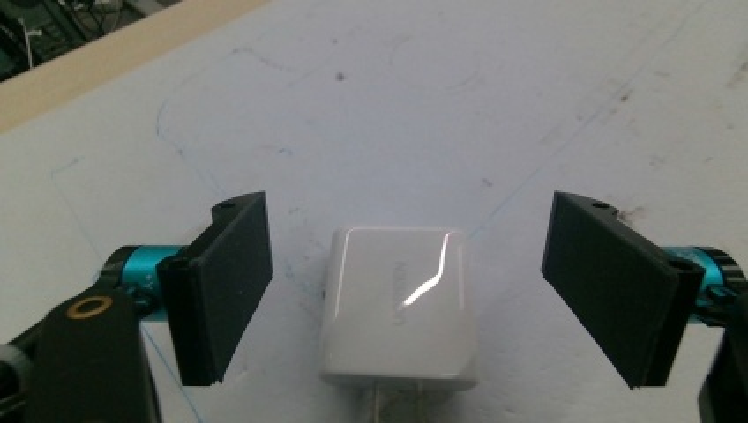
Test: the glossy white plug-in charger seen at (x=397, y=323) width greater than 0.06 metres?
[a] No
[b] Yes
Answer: a
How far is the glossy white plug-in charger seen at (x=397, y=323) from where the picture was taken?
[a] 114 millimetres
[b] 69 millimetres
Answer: a
